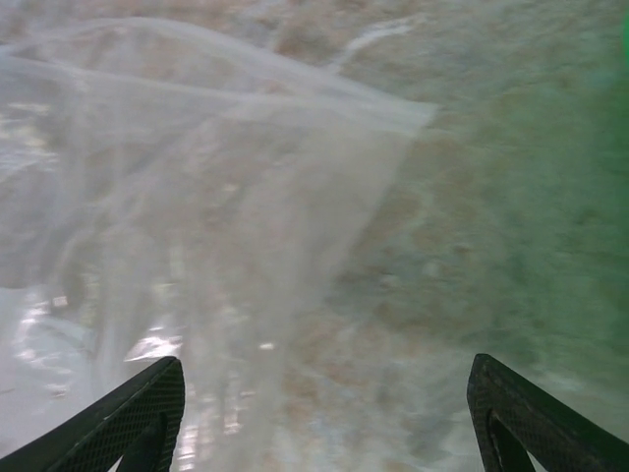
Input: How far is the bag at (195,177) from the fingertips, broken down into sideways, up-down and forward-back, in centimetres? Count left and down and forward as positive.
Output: +5.9, -2.1, +9.7
